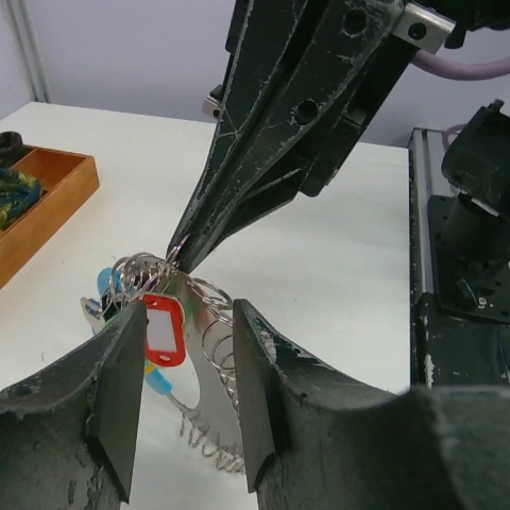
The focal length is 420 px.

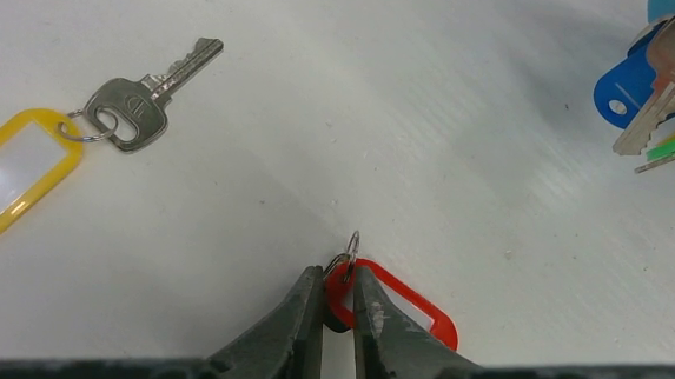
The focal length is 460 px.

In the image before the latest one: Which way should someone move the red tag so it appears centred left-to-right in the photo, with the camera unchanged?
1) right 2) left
1) right
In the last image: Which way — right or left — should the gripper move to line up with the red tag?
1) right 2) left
1) right
